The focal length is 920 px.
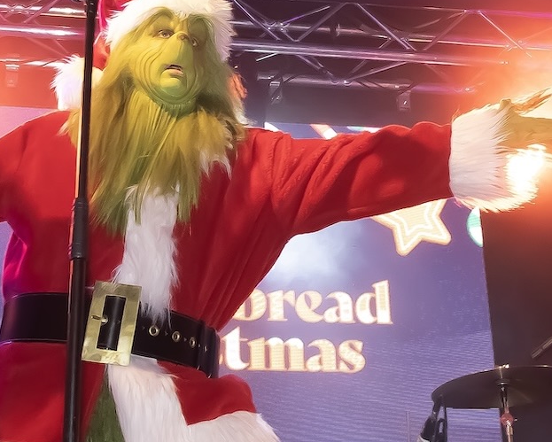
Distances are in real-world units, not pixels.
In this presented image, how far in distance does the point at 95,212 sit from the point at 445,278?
2782 mm

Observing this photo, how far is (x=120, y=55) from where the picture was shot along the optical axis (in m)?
2.20

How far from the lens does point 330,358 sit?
4.22 m

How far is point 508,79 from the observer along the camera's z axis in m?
4.91

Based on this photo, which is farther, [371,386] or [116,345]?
[371,386]

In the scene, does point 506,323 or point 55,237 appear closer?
point 55,237

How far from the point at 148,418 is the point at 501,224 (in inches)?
132

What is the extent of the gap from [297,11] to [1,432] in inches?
133

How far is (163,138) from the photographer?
2.05 metres

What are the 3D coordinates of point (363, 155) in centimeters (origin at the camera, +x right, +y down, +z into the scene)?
(20, -15, 210)

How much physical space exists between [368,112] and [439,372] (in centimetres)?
156

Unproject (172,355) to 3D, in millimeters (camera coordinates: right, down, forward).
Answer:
(-205, 269, 1864)

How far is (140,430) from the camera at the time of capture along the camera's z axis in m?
1.77

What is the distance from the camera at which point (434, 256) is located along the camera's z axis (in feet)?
14.8

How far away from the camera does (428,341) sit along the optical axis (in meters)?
4.30

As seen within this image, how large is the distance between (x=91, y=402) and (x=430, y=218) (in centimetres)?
306

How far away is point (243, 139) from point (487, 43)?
292 cm

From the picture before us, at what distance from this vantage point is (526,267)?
15.4 feet

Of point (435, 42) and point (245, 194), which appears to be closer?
point (245, 194)

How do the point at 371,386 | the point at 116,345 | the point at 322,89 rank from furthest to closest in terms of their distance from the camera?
the point at 322,89 → the point at 371,386 → the point at 116,345

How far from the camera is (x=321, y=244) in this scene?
444cm

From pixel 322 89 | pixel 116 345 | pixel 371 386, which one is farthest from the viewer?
pixel 322 89

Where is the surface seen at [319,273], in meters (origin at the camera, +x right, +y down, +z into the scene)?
(0.21, 0.25, 4.37)
